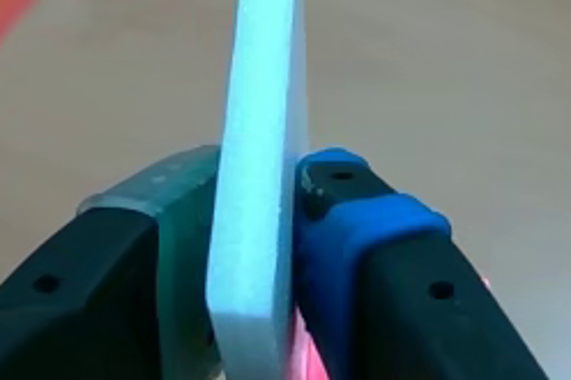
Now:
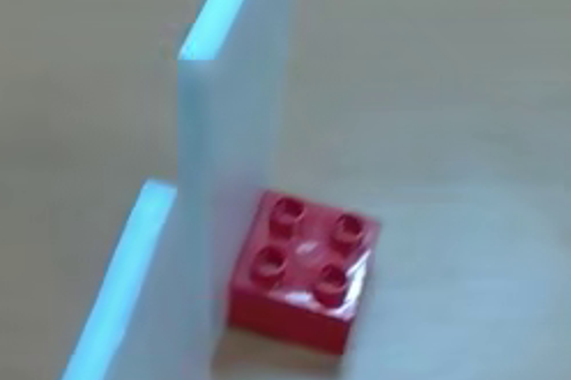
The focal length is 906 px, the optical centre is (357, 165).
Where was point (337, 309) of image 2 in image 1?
out of view
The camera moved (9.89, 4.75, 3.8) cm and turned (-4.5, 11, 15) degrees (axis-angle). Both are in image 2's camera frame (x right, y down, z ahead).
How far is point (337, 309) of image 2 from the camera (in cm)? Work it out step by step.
Match in image 1: out of view, so can't triangulate
Depth by eye ≈ 22.4 cm
